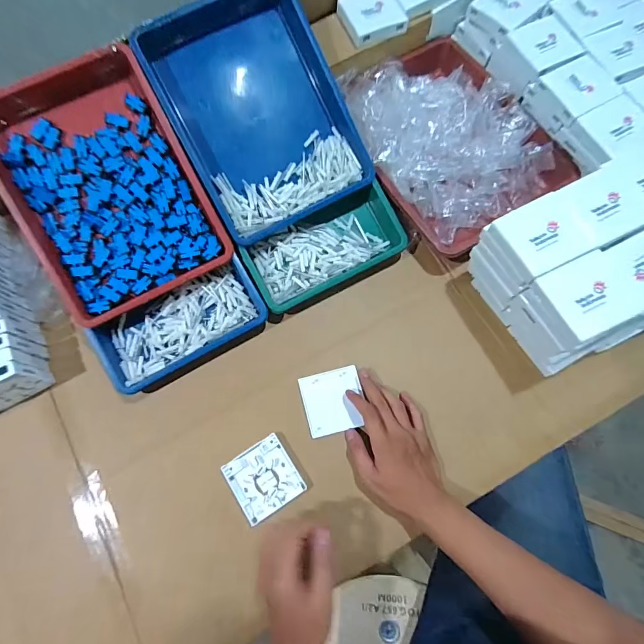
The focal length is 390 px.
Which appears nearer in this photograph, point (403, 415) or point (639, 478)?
point (403, 415)

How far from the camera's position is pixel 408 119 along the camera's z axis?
61.6 cm

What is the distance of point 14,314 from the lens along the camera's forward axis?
0.53 m

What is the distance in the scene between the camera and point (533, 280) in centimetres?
46.7

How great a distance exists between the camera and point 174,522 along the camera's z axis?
1.725 feet

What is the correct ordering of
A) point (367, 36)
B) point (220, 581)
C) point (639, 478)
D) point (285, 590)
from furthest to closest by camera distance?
point (639, 478), point (367, 36), point (220, 581), point (285, 590)

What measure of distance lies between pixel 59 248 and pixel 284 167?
13.33 inches

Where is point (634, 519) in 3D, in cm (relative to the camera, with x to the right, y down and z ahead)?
(102.0, 64.8, 132.3)

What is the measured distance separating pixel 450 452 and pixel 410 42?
64.4cm

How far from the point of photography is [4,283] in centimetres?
54.1

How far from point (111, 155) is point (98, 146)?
0.02 metres

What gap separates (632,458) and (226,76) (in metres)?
1.58

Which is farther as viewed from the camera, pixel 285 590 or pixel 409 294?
pixel 409 294

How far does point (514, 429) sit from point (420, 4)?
0.65 m

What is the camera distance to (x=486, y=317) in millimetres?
593

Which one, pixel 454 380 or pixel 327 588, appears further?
pixel 454 380

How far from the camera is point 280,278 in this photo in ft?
1.92

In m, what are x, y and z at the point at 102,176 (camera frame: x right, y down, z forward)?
(-0.302, -0.201, 0.519)

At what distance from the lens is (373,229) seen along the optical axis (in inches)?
24.51

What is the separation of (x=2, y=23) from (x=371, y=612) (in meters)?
2.76

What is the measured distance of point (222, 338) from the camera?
1.867ft

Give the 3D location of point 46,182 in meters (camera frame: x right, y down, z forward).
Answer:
(-0.376, -0.190, 0.509)

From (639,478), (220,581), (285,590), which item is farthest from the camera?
(639,478)
